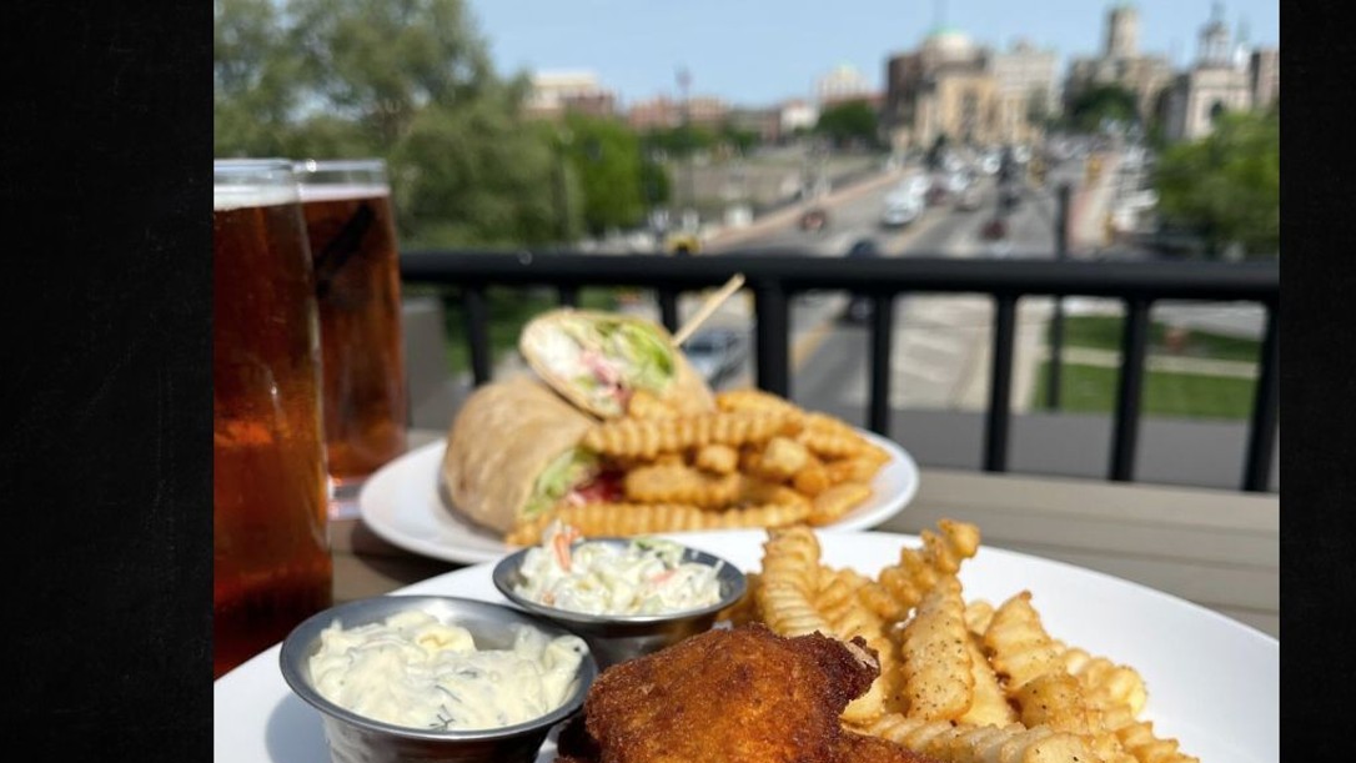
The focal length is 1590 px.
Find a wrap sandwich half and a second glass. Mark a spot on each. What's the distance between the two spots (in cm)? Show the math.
Wrap sandwich half: pixel (611, 362), depth ≈ 73.8 cm
Second glass: pixel (357, 322), depth ≈ 65.0 cm
Offset across the image ≈ 9.7 cm
Depth offset = 73.8 - 65.0 = 8.8 cm
Total distance = √(offset across the image² + depth offset²) = √(9.7² + 8.8²) = 13.1 cm
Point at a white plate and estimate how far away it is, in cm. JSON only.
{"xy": [465, 541], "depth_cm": 60.3}
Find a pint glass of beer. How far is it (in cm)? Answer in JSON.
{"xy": [262, 415], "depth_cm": 49.3}
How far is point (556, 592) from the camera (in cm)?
48.3
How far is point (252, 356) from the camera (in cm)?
48.5
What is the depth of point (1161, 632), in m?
0.511
